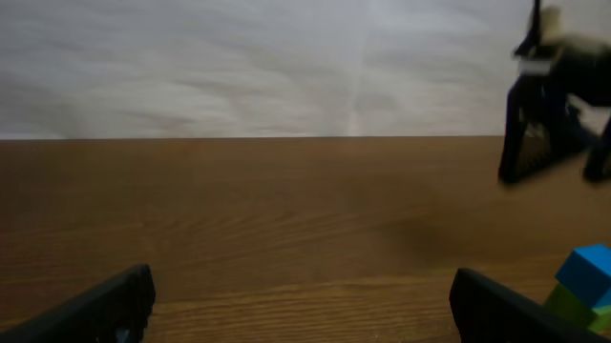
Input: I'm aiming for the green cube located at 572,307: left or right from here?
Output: Right.
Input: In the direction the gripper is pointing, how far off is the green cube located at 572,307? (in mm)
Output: 99 mm.
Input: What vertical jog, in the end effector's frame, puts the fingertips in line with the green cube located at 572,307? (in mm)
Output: Down 114 mm.
